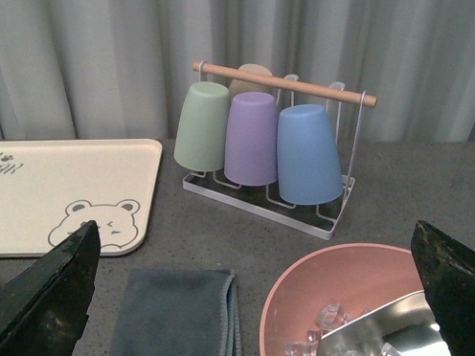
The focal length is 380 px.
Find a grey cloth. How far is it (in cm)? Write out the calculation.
Position in the image: (173, 318)
Endpoints: (117, 319), (238, 319)
Apparent size = 238 - 117 = 121 px
True size: about 12.6 cm
Depth = focal length * true size / apparent size = 380 * 12.6 / 121 = 39.6 cm
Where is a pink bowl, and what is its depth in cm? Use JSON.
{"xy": [344, 300], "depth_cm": 35.7}
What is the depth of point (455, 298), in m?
0.084
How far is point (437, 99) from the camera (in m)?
0.701
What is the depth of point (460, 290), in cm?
8.2
